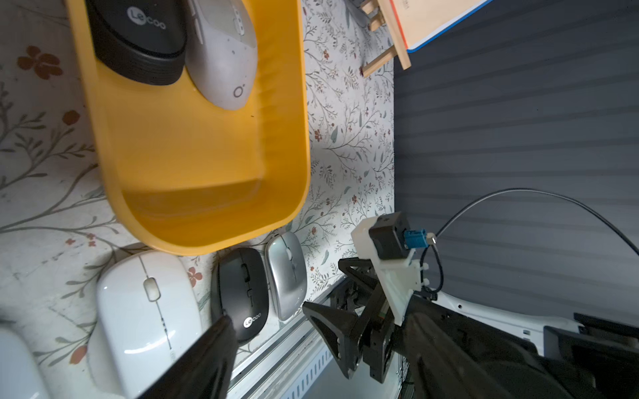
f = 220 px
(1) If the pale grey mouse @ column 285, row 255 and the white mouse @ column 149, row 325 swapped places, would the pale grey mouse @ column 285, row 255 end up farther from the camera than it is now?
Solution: no
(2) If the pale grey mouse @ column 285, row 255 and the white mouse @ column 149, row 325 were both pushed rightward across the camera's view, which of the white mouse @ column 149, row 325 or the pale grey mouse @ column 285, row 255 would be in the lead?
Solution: the pale grey mouse
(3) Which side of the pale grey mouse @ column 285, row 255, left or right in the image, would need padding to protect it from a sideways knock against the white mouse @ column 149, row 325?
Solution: left
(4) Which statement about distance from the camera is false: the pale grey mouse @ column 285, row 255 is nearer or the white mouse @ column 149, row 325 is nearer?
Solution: the pale grey mouse is nearer
